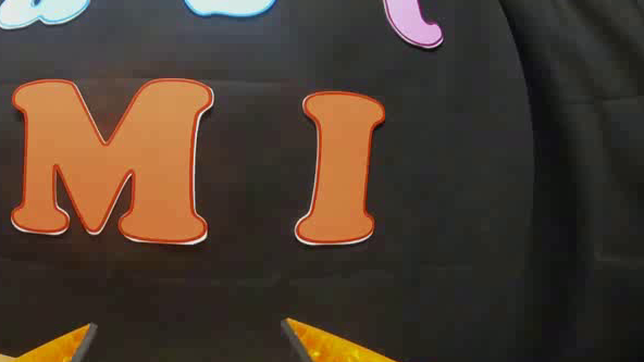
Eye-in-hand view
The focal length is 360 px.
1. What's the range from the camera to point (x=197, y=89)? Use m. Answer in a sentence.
It's roughly 0.528 meters from the lens.
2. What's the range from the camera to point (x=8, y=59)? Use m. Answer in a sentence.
It's roughly 0.407 meters from the lens.
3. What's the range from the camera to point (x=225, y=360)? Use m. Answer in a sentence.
It's roughly 0.619 meters from the lens.
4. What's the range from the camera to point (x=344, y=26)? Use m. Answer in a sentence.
It's roughly 0.623 meters from the lens.
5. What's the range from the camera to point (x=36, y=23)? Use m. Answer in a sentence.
It's roughly 0.422 meters from the lens.
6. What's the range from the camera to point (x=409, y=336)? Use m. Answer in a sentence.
It's roughly 0.754 meters from the lens.
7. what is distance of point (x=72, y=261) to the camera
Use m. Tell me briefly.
Roughly 0.489 meters.
